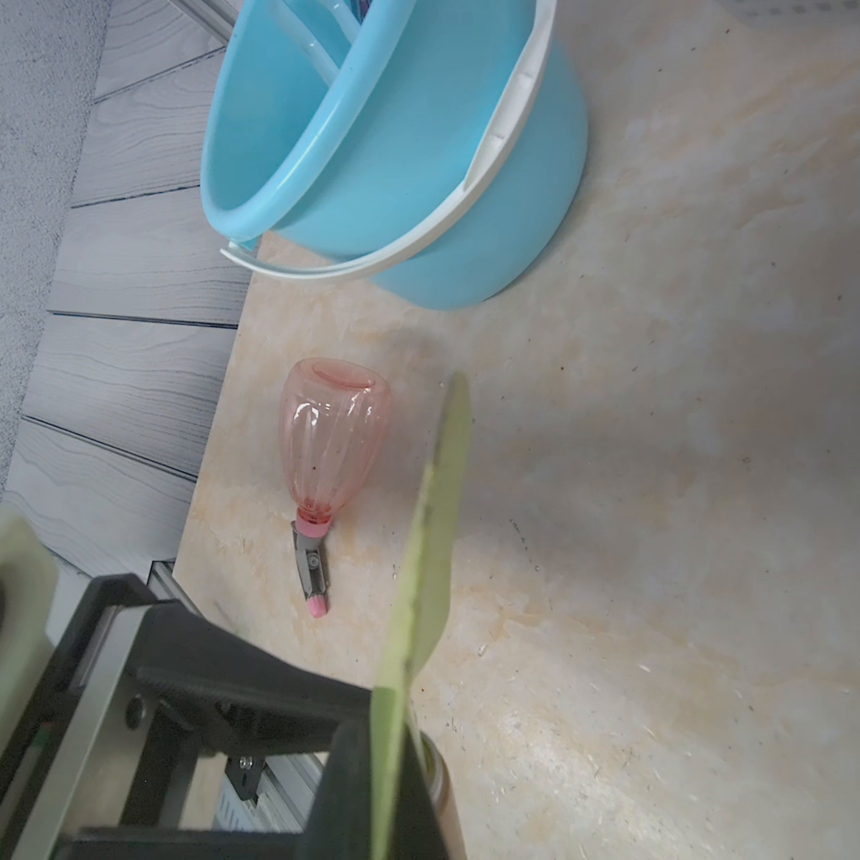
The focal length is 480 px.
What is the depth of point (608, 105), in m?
0.299
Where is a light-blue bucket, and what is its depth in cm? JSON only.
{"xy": [398, 135], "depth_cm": 21.6}
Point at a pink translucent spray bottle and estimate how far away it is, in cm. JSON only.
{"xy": [335, 395], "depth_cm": 34.5}
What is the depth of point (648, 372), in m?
0.253
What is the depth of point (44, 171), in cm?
56.7
